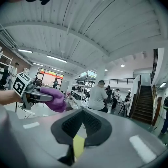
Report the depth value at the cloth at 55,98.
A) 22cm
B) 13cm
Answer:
A
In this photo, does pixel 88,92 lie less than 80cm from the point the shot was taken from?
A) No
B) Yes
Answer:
A
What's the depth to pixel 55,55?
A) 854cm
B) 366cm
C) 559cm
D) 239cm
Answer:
D
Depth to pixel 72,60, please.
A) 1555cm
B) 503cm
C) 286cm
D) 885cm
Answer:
C
